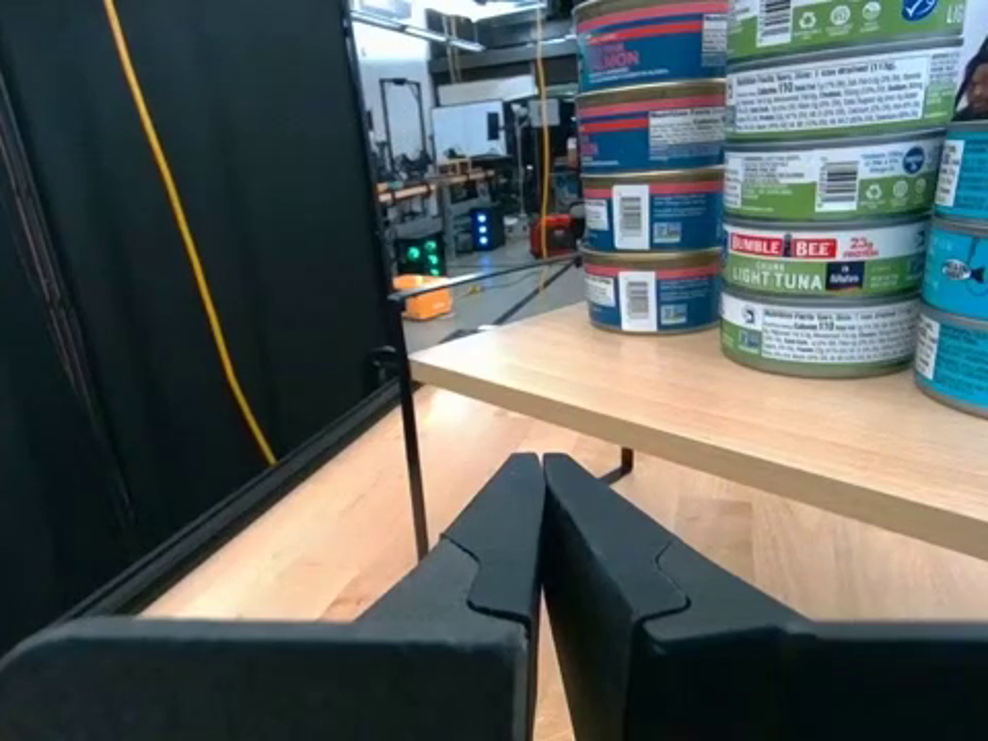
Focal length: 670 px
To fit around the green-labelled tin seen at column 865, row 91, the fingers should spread 30 millimeters.
